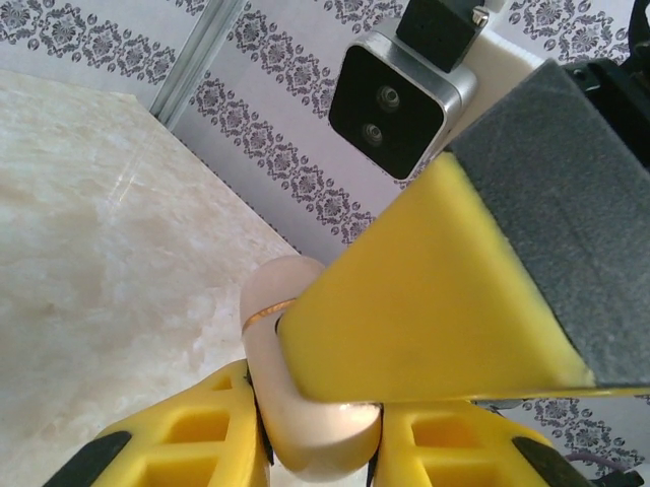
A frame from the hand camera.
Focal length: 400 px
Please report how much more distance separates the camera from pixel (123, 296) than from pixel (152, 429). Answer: The camera's distance to pixel (123, 296) is greater than its distance to pixel (152, 429) by 0.271 meters.
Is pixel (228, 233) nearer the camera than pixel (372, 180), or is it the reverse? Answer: Between pixel (372, 180) and pixel (228, 233), the nearer to the camera turns out to be pixel (228, 233).
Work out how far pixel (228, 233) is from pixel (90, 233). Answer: The actual distance between pixel (228, 233) and pixel (90, 233) is close to 0.187 meters.
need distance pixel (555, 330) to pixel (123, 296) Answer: Pixel (555, 330) and pixel (123, 296) sit about 0.349 meters from each other.
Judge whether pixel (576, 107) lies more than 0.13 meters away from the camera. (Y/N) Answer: N
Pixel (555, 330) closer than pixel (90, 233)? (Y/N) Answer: Y
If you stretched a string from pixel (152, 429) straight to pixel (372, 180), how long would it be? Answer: The estimated distance from pixel (372, 180) to pixel (152, 429) is 0.610 meters.
